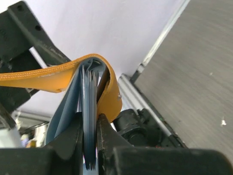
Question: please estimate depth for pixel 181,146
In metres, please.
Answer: 0.481 metres

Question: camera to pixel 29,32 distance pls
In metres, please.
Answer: 0.197 metres

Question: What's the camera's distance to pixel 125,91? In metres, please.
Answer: 0.724 metres

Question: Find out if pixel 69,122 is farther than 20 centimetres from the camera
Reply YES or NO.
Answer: NO

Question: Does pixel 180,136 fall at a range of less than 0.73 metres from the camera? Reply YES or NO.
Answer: YES

